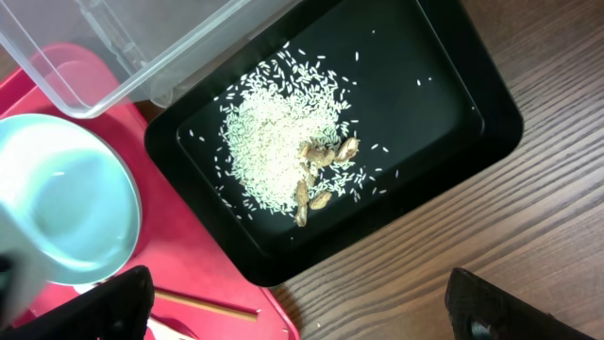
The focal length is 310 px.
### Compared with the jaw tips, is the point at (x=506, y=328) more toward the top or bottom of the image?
Bottom.

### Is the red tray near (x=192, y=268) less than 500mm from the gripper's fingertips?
Yes.

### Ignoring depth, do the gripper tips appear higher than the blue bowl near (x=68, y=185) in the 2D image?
No.

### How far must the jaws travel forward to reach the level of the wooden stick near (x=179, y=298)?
Around 7.1in.

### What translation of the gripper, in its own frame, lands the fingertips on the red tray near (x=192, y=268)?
Left 4.7in; down 6.6in; forward 7.4in.

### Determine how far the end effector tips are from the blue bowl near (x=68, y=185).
Around 13.0in.

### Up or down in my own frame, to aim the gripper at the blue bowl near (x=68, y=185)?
Down.

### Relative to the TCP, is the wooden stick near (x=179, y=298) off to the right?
No.

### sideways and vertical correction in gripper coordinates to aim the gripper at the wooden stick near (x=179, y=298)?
Left 5.4in; down 8.1in.

